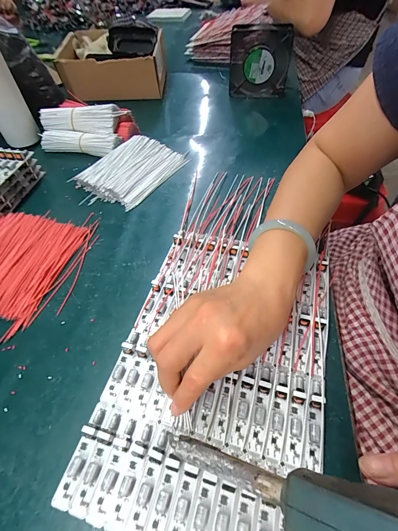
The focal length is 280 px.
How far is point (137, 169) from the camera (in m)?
0.442
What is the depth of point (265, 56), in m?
0.554
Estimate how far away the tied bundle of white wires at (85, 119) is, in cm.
50.5
